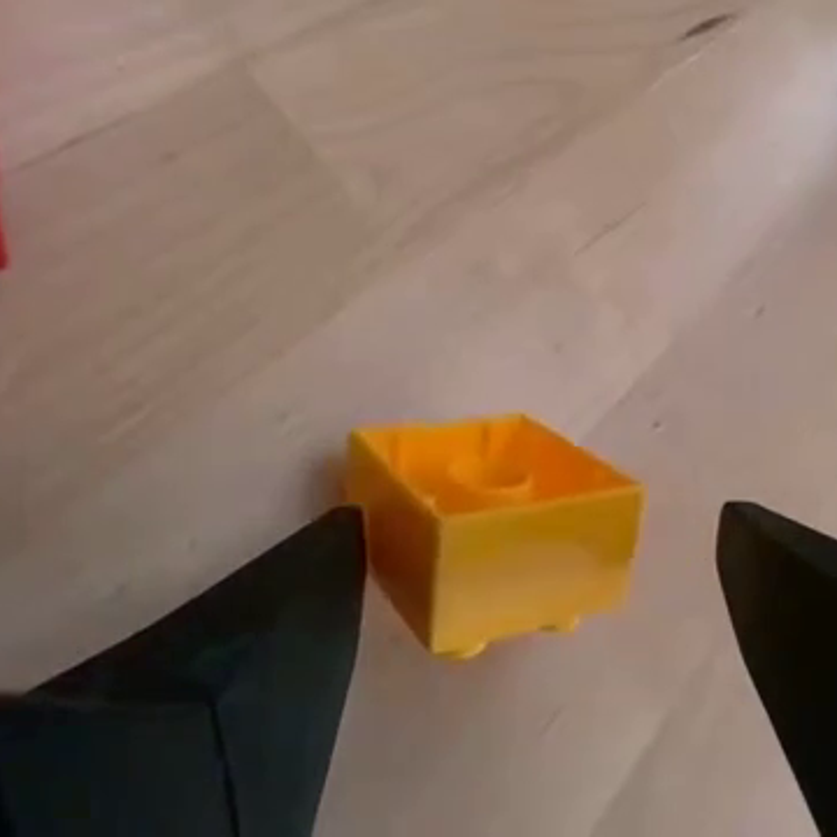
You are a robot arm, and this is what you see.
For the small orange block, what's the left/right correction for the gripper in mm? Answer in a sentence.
The arm's lateral step to align the jaws with the small orange block is 4 mm left.

